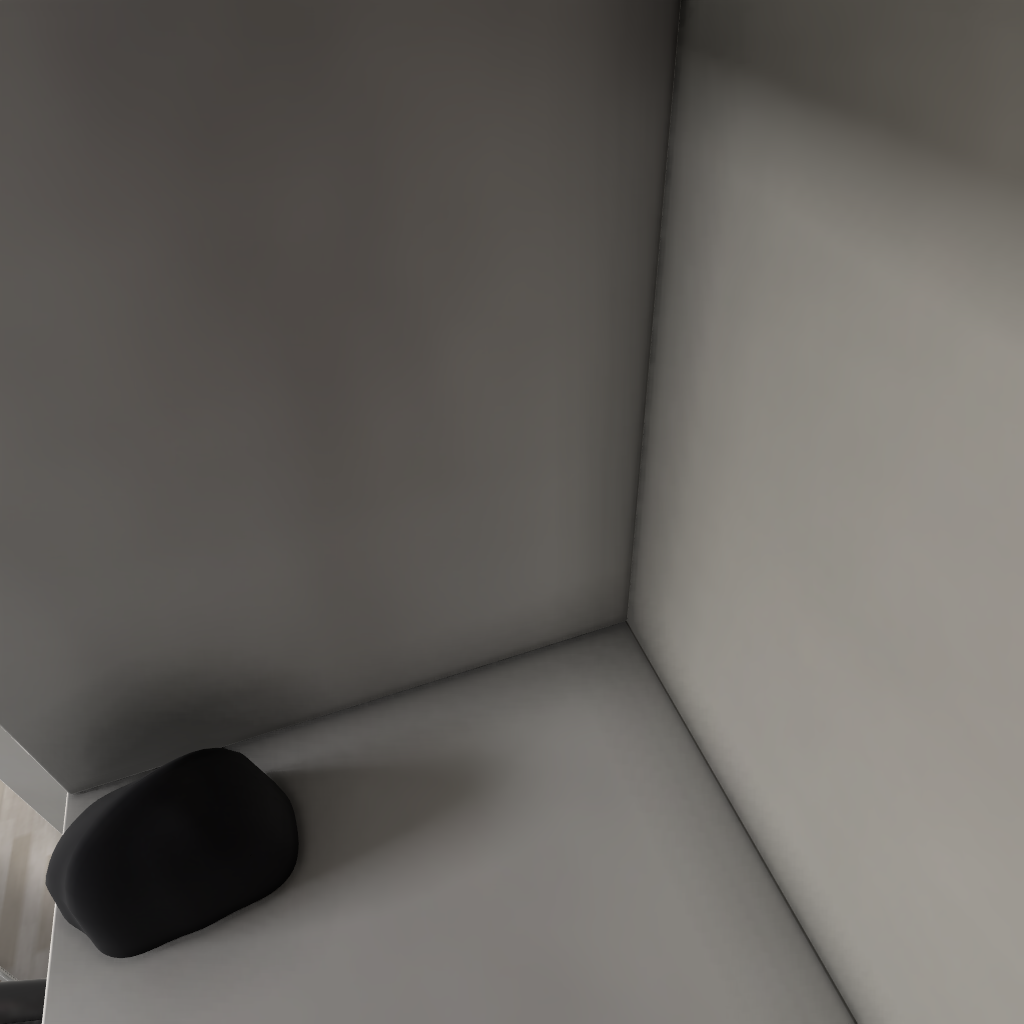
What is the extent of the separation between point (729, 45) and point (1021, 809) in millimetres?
213

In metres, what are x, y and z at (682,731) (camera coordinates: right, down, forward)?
(0.087, 0.112, 0.379)

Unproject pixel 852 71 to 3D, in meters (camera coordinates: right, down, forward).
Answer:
(0.077, -0.100, 0.169)

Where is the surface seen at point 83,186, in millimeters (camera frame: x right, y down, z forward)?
(-118, -90, 204)

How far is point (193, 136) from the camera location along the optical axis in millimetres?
205

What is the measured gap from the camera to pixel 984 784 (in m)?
0.19

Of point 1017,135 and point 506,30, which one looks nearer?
point 1017,135

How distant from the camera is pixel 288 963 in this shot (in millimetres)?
312

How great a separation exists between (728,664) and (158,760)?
28.4cm

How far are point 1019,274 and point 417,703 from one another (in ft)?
1.09

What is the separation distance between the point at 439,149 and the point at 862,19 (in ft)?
0.39

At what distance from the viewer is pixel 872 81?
164 millimetres

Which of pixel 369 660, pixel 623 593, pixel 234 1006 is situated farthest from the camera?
pixel 623 593

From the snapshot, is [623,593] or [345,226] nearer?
[345,226]

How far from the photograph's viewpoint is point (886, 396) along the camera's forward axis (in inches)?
7.28

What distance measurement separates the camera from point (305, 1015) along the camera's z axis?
29.8cm

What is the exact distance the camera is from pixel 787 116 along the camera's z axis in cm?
19.3

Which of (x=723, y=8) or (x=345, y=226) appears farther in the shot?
(x=345, y=226)

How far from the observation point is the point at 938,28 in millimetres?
145

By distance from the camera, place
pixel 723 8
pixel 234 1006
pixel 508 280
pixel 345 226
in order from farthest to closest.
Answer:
pixel 234 1006, pixel 508 280, pixel 345 226, pixel 723 8

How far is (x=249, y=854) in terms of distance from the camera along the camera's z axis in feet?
1.03

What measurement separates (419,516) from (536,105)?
0.546 ft

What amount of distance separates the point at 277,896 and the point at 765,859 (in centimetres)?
21.9
